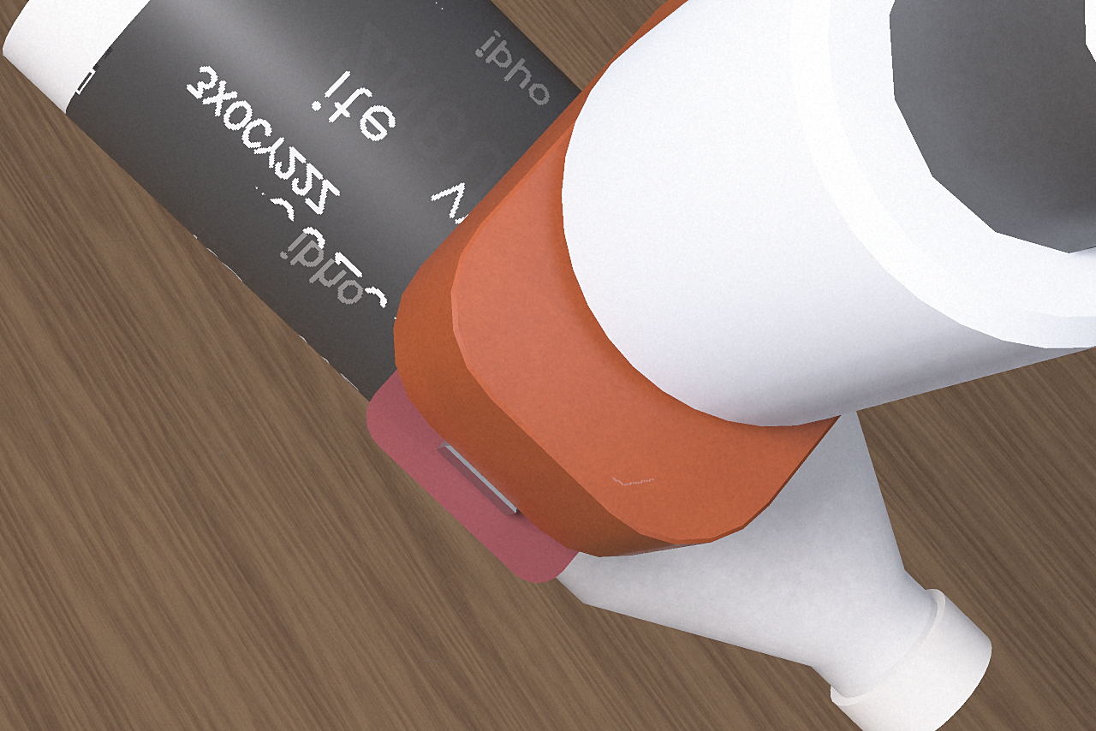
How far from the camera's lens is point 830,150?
218 millimetres

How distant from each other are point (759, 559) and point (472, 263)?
0.105m

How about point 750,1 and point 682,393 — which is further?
point 682,393

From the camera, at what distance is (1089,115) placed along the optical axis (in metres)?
0.194

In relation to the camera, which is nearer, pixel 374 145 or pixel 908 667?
pixel 374 145

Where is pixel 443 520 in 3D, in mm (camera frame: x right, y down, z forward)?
(-68, 101, 1340)

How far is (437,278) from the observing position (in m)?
0.294

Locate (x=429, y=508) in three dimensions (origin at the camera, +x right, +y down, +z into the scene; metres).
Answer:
(-0.078, 0.094, 1.345)

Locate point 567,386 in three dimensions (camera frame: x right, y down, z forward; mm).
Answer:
(3, 3, 287)

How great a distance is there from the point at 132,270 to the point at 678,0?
118.3cm

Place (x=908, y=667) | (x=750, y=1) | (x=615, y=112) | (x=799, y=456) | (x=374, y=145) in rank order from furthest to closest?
(x=908, y=667)
(x=374, y=145)
(x=799, y=456)
(x=615, y=112)
(x=750, y=1)

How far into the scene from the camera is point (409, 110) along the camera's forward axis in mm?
344

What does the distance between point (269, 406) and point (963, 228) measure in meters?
1.194

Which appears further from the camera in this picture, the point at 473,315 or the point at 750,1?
the point at 473,315

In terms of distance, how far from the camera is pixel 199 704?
1274 millimetres

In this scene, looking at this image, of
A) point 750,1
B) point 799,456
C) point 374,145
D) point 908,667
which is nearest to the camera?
point 750,1

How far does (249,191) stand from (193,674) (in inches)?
38.52

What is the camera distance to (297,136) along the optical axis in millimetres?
342

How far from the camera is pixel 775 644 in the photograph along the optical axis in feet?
1.252

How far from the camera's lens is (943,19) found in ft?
0.689

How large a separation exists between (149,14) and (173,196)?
3.5 cm

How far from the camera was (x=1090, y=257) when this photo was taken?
225mm

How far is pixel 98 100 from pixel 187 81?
1.9cm
